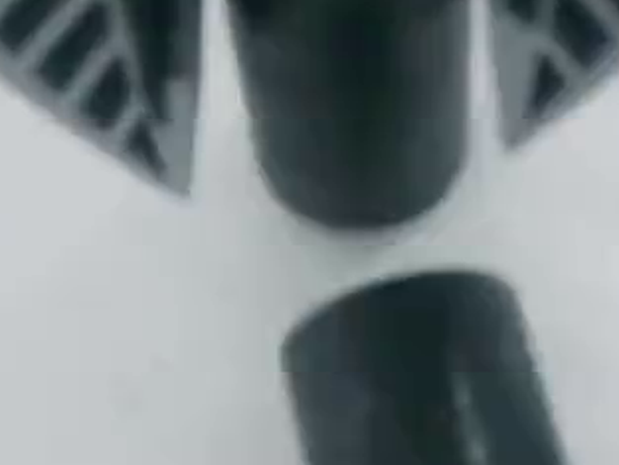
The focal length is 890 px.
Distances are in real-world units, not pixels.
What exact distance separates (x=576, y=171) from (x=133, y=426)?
0.089m

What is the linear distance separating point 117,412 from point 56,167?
45 mm

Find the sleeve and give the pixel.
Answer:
(341, 52)

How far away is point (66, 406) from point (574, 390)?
3.57 inches

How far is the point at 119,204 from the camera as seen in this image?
151 mm

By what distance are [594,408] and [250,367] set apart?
0.061m

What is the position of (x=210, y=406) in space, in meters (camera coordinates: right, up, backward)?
(-0.018, -0.031, -0.159)

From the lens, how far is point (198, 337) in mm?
156

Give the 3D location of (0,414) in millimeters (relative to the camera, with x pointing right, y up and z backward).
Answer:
(-56, -33, -159)

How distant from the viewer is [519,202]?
0.491ft

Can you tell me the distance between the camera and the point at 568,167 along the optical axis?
0.148 metres

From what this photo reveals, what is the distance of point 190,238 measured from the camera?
15.2 cm

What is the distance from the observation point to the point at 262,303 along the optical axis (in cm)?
15.4

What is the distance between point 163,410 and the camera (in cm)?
15.9

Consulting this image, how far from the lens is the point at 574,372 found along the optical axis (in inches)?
6.08
